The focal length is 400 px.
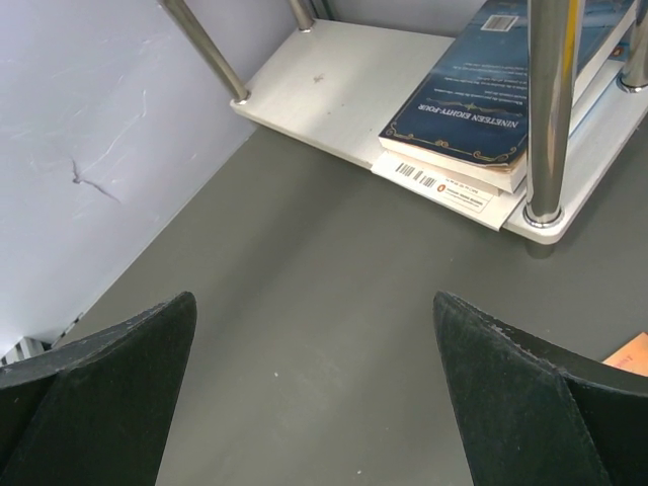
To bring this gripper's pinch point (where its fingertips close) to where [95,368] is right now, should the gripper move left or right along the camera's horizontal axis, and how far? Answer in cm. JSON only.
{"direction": "left", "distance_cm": 4.4}

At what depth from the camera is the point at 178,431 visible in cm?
44.8

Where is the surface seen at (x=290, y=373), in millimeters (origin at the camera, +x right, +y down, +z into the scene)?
(-36, 137, 428)

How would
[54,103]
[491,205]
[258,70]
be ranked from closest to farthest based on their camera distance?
[491,205] < [54,103] < [258,70]

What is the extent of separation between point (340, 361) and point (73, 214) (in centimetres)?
46.1

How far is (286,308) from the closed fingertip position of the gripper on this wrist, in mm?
325

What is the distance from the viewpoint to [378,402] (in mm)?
381

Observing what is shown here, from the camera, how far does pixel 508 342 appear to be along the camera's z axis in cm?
9.5

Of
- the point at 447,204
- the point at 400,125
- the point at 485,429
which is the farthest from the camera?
the point at 400,125

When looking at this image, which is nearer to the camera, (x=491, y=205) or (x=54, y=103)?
(x=491, y=205)

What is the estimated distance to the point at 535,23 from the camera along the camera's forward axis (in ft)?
0.63

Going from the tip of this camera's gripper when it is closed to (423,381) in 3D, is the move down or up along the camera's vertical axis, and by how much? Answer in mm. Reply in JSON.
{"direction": "down", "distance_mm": 107}

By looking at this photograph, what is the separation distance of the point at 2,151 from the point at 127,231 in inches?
8.02

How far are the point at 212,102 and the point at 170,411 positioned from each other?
0.60 metres

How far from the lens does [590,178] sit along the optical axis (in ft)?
1.10

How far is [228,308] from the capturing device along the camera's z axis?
1.637 feet

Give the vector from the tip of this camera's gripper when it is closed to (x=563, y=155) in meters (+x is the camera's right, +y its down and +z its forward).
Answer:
(0.165, -0.081, 0.116)

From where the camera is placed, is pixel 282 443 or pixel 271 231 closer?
pixel 282 443

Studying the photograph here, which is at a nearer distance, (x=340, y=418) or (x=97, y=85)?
(x=340, y=418)

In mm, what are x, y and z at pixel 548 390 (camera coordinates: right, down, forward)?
(43, 28, 75)

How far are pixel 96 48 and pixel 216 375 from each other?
439 millimetres

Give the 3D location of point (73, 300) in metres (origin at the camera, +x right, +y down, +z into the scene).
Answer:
(-0.417, 0.090, 0.653)

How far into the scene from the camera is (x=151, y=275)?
1.896 ft

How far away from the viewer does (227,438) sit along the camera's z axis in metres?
0.42

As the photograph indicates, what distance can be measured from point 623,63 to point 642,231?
154 millimetres

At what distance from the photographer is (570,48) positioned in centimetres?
19.7

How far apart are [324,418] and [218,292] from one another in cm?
21.6
